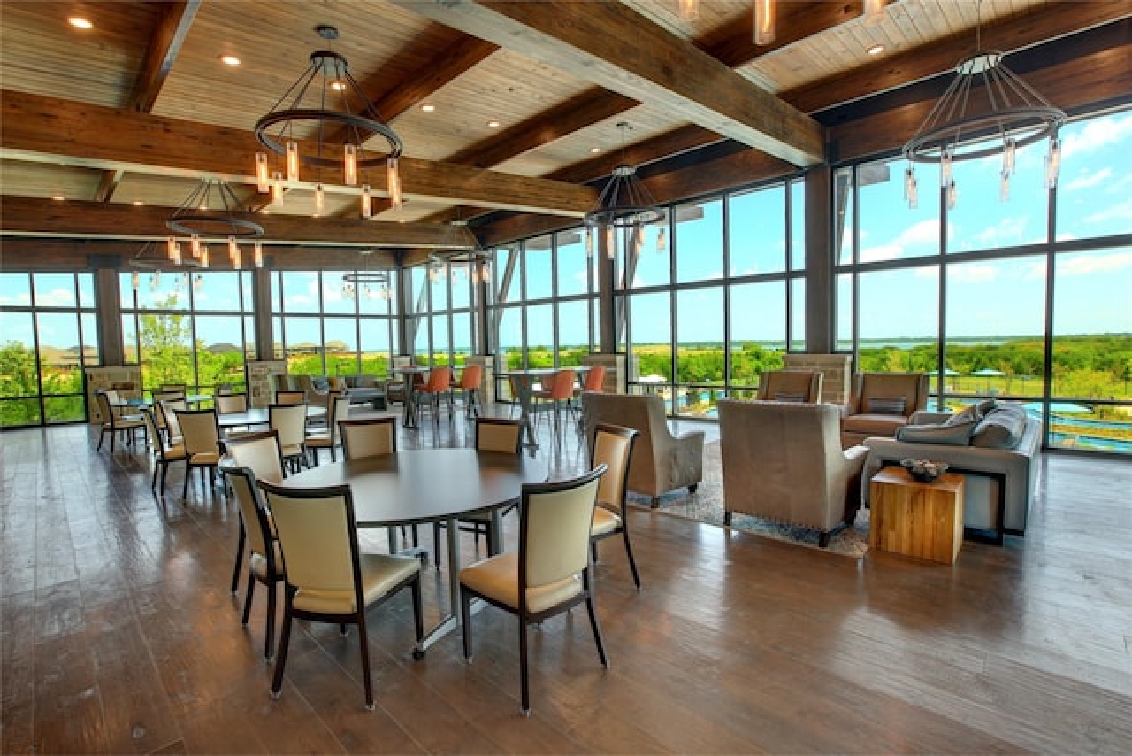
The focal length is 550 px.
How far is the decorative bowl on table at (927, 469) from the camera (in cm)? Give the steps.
Opposite edges: (900, 465), (947, 468)
Real span ~ 29.6 cm
Span in pixels = sqrt((947 - 900)**2 + (468 - 465)**2) = 47 px
Depth = focal length * real span / span in pixels = 550 * 29.6 / 47 = 346.4 cm
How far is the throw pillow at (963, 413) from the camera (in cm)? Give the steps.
Opposite edges: (942, 424), (979, 406)
Real span ~ 30.2 cm
Span in pixels = sqrt((979 - 942)**2 + (424 - 406)**2) = 41 px
Depth = focal length * real span / span in pixels = 550 * 30.2 / 41 = 405.1 cm
